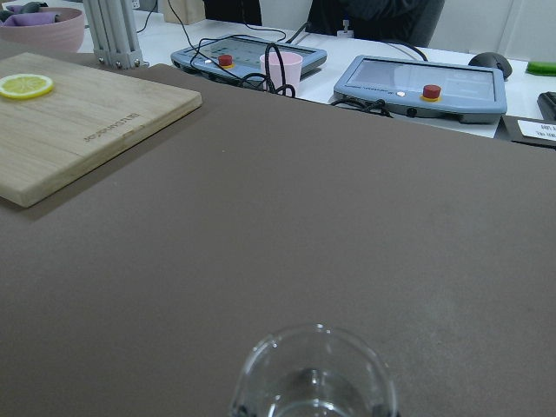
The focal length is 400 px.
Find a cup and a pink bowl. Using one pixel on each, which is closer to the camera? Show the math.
Cup: pixel (309, 369), depth ≈ 13.9 cm
Pink bowl: pixel (62, 35), depth ≈ 86.9 cm
Depths: 13.9 < 86.9
Closer to the camera: cup
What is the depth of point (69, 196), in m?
0.342
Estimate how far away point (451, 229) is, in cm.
31.1
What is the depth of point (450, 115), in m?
0.693
